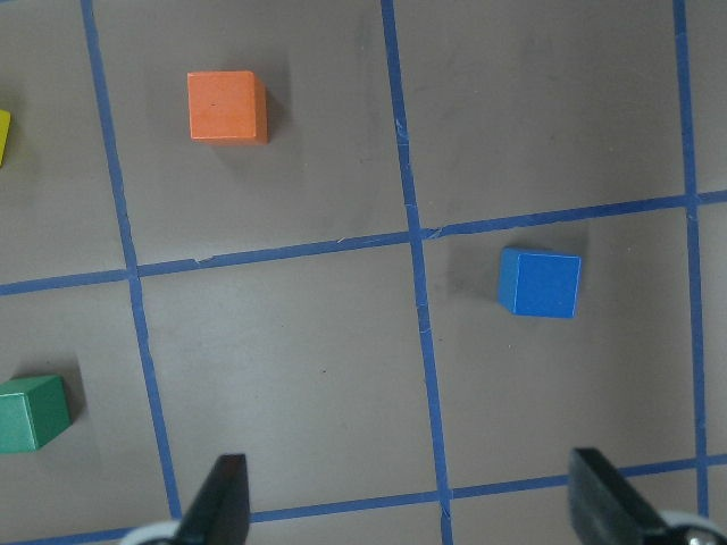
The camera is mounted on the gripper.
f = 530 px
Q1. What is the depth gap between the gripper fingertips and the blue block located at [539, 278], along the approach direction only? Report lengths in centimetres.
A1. 24.6 centimetres.

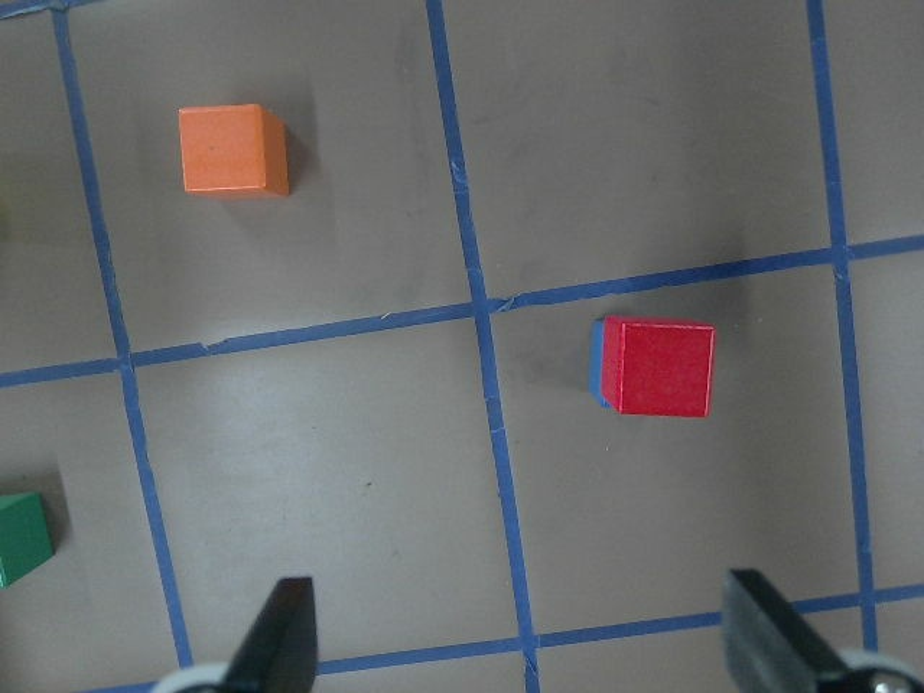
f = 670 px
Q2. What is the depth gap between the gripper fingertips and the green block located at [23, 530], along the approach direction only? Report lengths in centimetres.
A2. 27.6 centimetres.

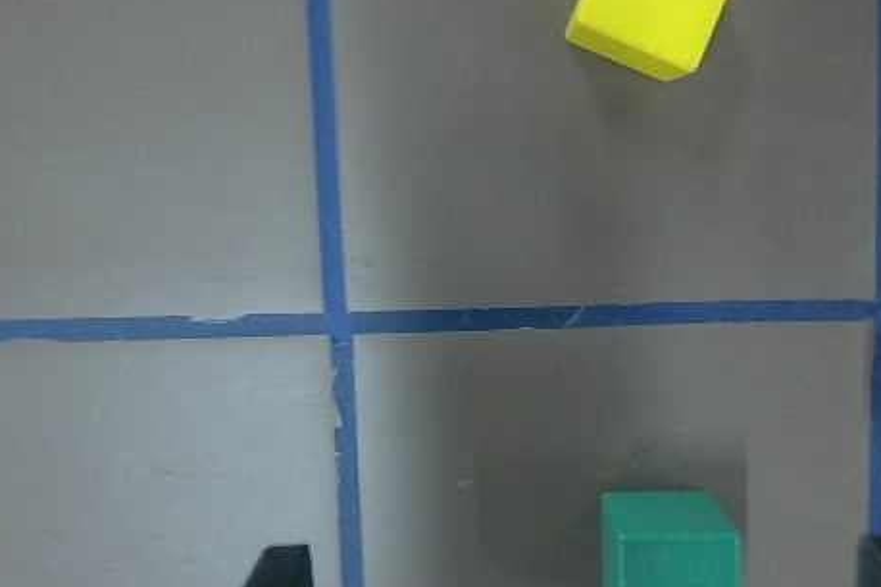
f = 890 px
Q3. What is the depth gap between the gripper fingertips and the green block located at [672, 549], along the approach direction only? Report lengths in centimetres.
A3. 18.1 centimetres.

